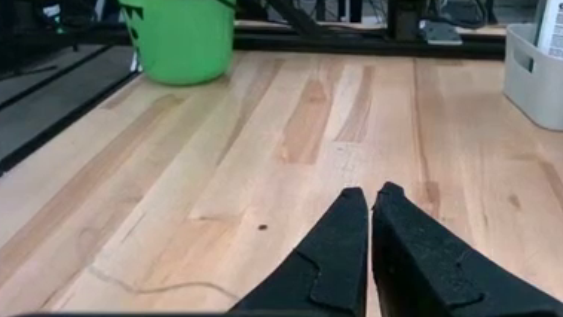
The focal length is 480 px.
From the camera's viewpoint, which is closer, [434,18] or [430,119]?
[430,119]

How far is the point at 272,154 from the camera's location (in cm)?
47.4

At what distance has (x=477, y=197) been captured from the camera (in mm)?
393

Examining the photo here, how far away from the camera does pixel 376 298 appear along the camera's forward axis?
0.289 metres

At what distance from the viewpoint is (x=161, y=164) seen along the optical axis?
467 millimetres

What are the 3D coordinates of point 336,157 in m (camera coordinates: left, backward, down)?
(-0.054, -0.462, -0.002)

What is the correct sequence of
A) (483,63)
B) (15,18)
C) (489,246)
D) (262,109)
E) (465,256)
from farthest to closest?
(15,18)
(483,63)
(262,109)
(489,246)
(465,256)

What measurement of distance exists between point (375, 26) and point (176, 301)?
600 millimetres

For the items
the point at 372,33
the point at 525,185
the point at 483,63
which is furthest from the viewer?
the point at 372,33

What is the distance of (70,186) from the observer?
0.440 meters

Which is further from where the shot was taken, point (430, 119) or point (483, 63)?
point (483, 63)

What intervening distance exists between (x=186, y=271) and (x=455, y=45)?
529 mm

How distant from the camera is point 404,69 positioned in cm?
66.1

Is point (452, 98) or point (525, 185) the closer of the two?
point (525, 185)

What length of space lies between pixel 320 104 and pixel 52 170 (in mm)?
283

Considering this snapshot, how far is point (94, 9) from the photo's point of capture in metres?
0.890

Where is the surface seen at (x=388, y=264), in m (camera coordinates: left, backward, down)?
(-0.019, -0.085, 0.019)

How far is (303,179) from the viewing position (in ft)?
1.415

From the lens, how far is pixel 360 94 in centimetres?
58.9

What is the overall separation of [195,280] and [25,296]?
10.7 centimetres

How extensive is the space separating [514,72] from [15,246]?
0.518 m

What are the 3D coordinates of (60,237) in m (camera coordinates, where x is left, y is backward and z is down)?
(0.164, -0.383, 0.058)

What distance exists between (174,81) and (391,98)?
27.4 centimetres
